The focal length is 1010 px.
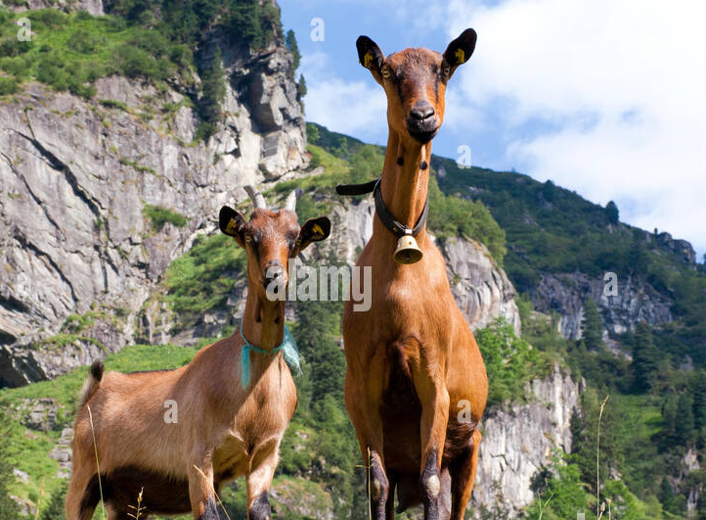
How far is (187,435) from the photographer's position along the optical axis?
9213 mm

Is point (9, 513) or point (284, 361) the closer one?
point (284, 361)

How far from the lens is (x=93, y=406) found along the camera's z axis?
410 inches

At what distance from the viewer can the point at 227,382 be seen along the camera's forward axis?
9.07 meters

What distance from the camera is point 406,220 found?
849 cm

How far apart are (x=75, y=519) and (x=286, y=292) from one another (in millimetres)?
3252

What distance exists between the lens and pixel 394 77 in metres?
8.24

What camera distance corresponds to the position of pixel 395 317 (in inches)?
322

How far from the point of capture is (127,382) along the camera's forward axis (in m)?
10.7

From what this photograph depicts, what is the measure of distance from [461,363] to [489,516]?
70.3 metres

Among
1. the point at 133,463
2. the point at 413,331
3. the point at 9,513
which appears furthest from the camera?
the point at 9,513

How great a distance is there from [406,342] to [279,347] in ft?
5.04

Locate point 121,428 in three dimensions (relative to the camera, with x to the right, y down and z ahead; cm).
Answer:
(-234, 170, 1003)

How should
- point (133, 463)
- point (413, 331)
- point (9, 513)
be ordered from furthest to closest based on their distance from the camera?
point (9, 513)
point (133, 463)
point (413, 331)

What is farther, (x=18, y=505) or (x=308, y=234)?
(x=18, y=505)

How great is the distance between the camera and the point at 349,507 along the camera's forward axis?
73.6 m

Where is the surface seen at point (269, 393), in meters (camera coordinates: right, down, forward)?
(-0.75, 1.20, 9.00)

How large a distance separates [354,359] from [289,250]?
129 cm

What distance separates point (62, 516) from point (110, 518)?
46286 mm

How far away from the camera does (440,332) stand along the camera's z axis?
8.34m

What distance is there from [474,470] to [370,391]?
177 cm

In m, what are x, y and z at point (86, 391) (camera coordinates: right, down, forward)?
(-2.92, 1.44, 10.89)
